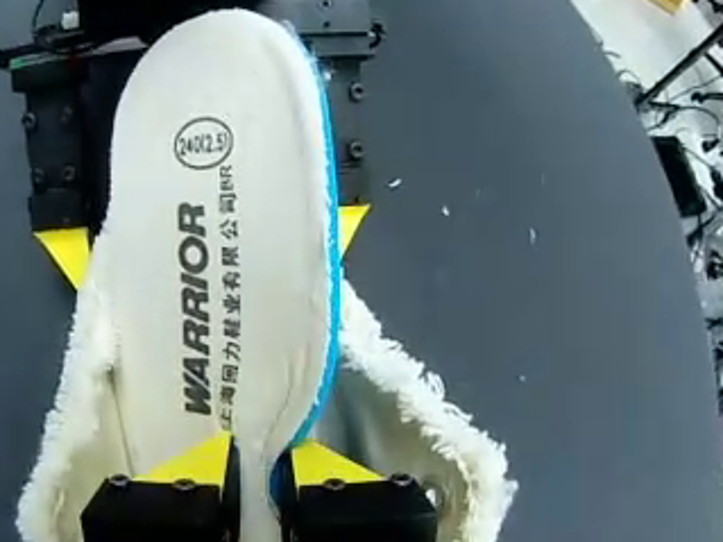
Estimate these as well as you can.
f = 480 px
1. distance from camera to the surface at (266, 534)?
9.3 cm
2. At what distance from the camera does the surface at (12, 205) appear?
16.2 cm
3. Depth of the white insole @ (211, 239) from the viewer?
10.5 cm
4. What's the depth of the surface at (264, 234) in this frame?
10.1 cm
